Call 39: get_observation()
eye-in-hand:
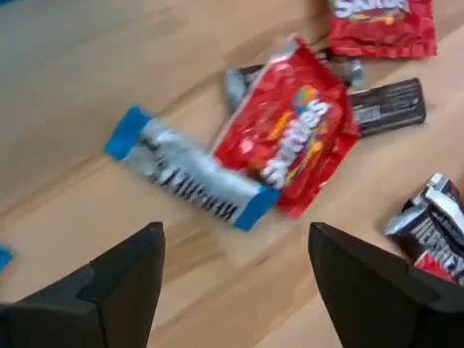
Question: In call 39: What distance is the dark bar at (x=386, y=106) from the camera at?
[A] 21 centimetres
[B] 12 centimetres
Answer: A

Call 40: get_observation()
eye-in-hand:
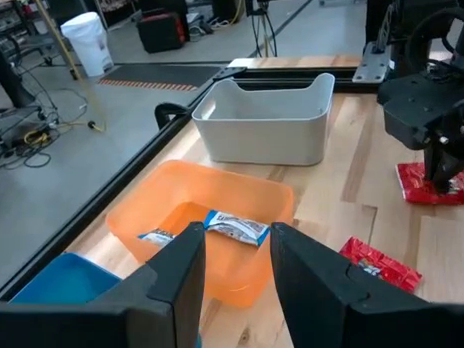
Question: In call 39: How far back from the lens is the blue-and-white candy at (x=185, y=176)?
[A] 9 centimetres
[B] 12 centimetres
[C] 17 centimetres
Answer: C

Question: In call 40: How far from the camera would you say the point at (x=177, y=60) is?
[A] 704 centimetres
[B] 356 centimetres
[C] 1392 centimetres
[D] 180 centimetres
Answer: B

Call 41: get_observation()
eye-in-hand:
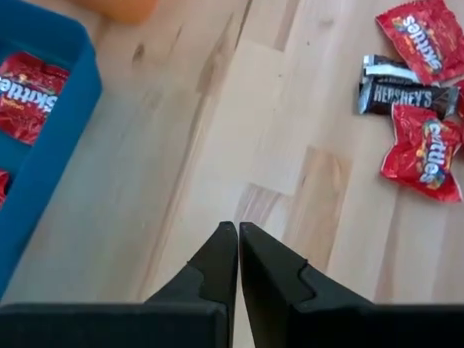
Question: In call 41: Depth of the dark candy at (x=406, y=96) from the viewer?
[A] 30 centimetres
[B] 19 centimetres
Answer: A

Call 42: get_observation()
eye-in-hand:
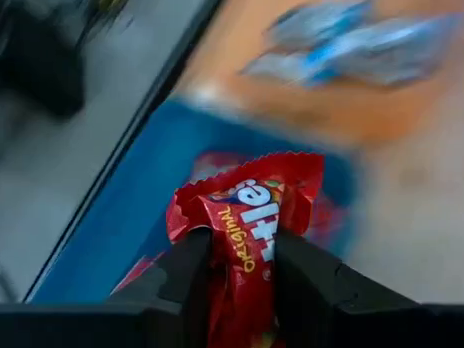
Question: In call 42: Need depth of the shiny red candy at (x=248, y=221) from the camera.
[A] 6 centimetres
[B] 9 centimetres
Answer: B

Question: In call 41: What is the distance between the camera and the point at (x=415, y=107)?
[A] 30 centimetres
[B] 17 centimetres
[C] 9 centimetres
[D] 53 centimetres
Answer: A

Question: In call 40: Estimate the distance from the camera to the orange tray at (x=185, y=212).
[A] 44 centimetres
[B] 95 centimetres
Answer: A

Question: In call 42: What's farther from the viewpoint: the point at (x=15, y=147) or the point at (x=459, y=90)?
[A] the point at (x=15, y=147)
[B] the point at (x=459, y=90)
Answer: A

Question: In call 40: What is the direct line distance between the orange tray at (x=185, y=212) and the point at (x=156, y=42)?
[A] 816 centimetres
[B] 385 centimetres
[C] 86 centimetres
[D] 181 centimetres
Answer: B

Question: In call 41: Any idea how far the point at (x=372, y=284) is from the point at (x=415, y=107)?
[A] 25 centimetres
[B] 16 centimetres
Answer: B

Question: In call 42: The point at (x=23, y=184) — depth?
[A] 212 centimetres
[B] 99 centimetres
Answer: A

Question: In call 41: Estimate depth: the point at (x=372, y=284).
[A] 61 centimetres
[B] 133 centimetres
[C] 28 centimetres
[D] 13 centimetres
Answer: C

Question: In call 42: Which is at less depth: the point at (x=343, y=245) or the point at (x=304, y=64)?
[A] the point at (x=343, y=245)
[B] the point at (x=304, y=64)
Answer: A

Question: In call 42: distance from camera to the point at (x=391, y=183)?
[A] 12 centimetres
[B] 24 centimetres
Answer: B

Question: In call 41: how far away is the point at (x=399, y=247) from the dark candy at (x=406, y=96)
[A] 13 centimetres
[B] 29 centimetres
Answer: A

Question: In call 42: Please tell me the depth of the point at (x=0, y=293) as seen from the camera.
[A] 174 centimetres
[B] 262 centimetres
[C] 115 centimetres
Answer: A

